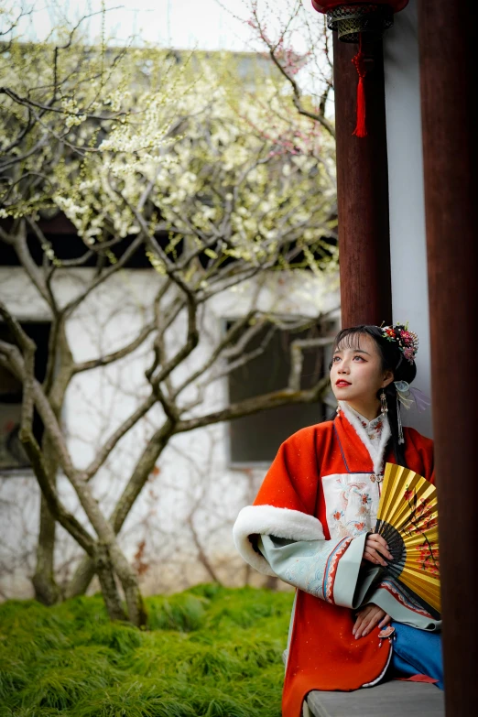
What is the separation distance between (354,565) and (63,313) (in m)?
3.52

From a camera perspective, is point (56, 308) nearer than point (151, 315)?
Yes

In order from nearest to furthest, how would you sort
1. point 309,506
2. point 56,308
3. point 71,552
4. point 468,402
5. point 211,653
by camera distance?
point 468,402
point 309,506
point 211,653
point 56,308
point 71,552

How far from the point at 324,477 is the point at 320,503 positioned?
8 cm

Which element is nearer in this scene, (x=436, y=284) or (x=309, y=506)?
(x=436, y=284)

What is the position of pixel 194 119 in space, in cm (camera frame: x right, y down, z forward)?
(-33, -178, 594)

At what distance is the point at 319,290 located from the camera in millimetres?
7090

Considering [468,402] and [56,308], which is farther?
[56,308]

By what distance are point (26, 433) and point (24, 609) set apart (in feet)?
4.85

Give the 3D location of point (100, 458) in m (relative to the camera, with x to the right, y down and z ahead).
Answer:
(-0.92, 0.66, 5.32)

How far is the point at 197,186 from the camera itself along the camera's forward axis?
6.10 meters

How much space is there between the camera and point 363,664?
2.31m

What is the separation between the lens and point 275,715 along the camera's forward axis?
11.1 feet

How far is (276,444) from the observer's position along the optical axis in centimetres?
892

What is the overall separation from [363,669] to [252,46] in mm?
3600

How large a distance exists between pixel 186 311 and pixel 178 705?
426cm

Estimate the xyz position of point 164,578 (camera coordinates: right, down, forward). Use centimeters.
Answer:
(-64, 189, 688)

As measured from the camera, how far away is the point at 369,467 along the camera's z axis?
2500 millimetres

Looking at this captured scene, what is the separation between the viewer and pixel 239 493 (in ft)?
23.2

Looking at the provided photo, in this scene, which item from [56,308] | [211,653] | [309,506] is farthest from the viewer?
[56,308]

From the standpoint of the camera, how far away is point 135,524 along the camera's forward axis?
6832mm

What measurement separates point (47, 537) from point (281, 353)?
3599 mm

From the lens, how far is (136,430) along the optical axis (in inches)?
272
